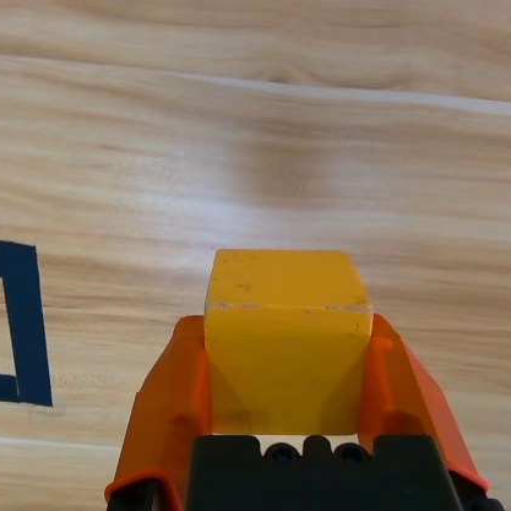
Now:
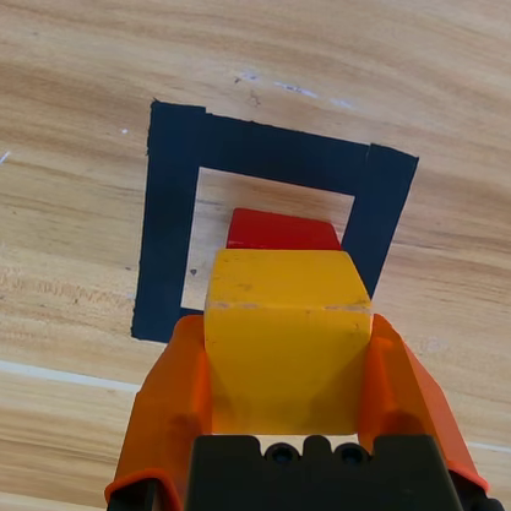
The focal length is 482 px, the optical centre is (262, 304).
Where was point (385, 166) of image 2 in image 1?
[14, 254]
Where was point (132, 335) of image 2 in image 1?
out of view
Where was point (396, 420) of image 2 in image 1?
on the gripper
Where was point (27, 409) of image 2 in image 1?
out of view
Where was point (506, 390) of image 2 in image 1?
hidden
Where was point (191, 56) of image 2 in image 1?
out of view
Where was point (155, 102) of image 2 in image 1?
out of view
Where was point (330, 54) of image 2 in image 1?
out of view
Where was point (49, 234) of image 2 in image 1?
out of view
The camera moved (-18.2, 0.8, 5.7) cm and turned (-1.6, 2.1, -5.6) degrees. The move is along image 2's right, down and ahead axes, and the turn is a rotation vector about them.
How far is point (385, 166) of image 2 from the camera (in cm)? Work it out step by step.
Match in image 1: (14, 254)
Lens distortion: small
Corrected for the turn = (14, 254) rotated by (1.6, -2.1, 5.6) degrees = (-3, 214)
Parallax in x = -3 - 385 = -388 px
Pixels from centre = -3 - 262 = -265 px
Depth = (focal length × move right - pixels from centre × move ahead) / parallax = (482 × (-18.2) - (-265) × 5.7) / (-388) = (-8772.4 - (-1510.5)) / (-388) = -7261.9 / (-388) = 18.7 cm
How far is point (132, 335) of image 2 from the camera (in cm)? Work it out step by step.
Match in image 1: out of view, so can't triangulate
Depth ≈ 22.2 cm
